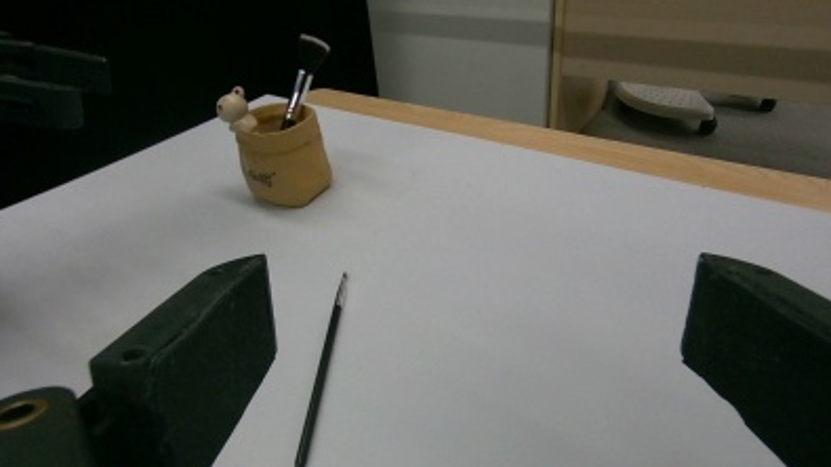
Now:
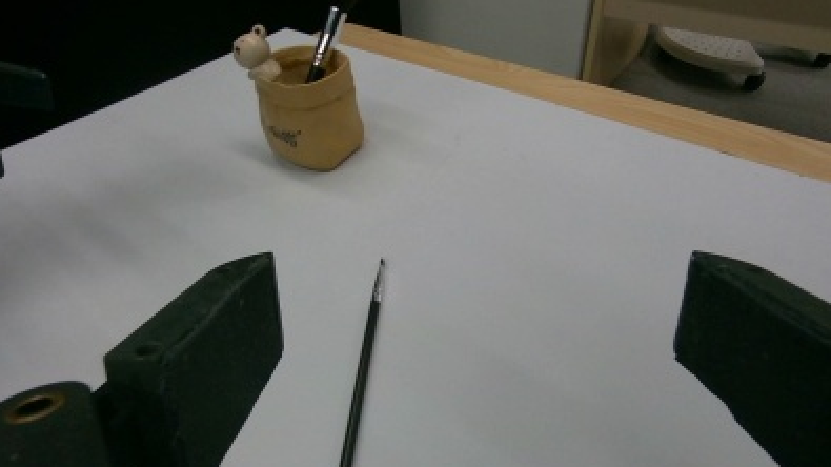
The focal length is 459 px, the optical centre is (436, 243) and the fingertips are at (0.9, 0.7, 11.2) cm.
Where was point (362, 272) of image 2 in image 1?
[327, 285]
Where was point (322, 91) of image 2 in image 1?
[292, 137]
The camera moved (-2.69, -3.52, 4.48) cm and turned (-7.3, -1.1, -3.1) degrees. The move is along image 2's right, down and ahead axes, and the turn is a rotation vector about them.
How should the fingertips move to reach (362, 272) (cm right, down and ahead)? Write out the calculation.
Same point in image 1: (327, 285)
Lens distortion: small
Without the rotation = (327, 285) rotated by (7.3, 1.1, 3.1) degrees = (336, 221)
Shift in y = 221 - 272 = -51 px
Pixels from centre = 221 - 243 = -22 px
Depth = (focal length · move down - pixels from centre · move ahead) / shift = (459 · (-3.52) - (-22) · 4.48) / (-51) = (-1615.68 - (-98.56)) / (-51) = -1517.12 / (-51) = 29.7 cm
Right of the camera = (x - centre x) · depth / focal length = (362 - 436) · 29.7 / 459 = -4.8 cm
Down from the camera = (y - centre y) · depth / focal length = (272 - 243) · 29.7 / 459 = 1.9 cm
Offset = (right, down, depth) - fingertips = (-4.8, 1.9, 29.7) - (0.9, 0.7, 11.2) = (-5.7, 1.2, 18.5) cm
Between the fingers? no
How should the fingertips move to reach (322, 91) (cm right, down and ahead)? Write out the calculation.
Same point in image 1: (292, 137)
Lens distortion: small
Without the rotation = (292, 137) rotated by (7.3, 1.1, 3.1) degrees = (304, 66)
Shift in y = 66 - 91 = -25 px
Pixels from centre = 66 - 243 = -177 px
Depth = (focal length · move down - pixels from centre · move ahead) / shift = (459 · (-3.52) - (-177) · 4.48) / (-25) = (-1615.68 - (-792.96)) / (-25) = -822.72 / (-25) = 32.9 cm
Right of the camera = (x - centre x) · depth / focal length = (322 - 436) · 32.9 / 459 = -8.2 cm
Down from the camera = (y - centre y) · depth / focal length = (91 - 243) · 32.9 / 459 = -10.9 cm
Offset = (right, down, depth) - fingertips = (-8.2, -10.9, 32.9) - (0.9, 0.7, 11.2) = (-9.1, -11.6, 21.7) cm
Between the fingers? no
